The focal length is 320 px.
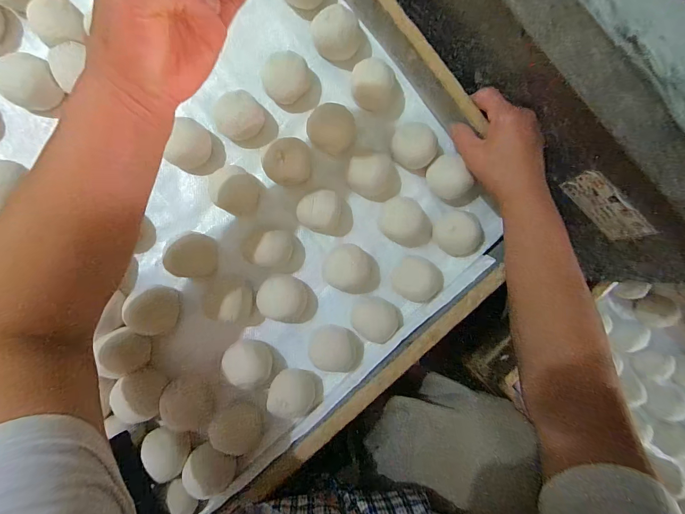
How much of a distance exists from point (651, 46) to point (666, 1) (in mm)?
32

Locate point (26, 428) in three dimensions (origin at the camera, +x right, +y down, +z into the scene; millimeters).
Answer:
(-184, 100, 189)

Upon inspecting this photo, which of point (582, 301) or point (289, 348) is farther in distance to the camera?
point (289, 348)

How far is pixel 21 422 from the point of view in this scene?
191mm

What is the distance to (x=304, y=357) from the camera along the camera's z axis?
15.97 inches

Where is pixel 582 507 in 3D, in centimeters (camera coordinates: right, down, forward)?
(18.9, 19.7, 25.5)

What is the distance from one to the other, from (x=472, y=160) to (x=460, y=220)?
6.7 cm

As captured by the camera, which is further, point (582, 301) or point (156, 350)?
point (156, 350)

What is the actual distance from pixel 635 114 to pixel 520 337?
0.730ft

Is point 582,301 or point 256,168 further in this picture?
point 256,168

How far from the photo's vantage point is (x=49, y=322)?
0.736 feet

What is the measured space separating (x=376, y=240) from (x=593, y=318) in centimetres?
23.6

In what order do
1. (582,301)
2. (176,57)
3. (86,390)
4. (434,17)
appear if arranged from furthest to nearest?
(434,17) > (582,301) > (86,390) > (176,57)

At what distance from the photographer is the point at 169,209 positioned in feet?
1.290

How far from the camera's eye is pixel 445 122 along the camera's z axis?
384mm

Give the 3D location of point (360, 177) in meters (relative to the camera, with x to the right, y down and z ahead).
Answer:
(0.021, -0.093, 0.382)

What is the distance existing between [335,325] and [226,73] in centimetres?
33.4

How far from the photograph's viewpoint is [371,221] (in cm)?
40.2

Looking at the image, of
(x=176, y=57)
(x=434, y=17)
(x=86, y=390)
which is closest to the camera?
(x=176, y=57)

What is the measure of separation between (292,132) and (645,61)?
0.329 m

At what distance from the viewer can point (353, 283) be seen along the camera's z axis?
0.380m

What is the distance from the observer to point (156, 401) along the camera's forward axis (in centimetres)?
36.0

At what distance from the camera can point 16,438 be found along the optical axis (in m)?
0.183
